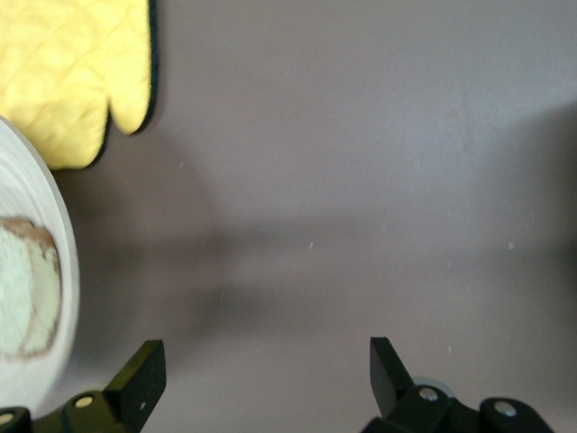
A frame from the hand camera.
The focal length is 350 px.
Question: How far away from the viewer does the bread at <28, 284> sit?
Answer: roughly 30.0 cm

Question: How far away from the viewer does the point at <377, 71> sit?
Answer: roughly 31.2 cm

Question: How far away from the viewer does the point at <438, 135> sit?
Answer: roughly 30.5 cm

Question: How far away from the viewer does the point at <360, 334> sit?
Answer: roughly 33.0 cm

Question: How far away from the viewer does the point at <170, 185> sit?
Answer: roughly 35.6 cm

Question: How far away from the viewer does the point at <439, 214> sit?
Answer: roughly 30.9 cm

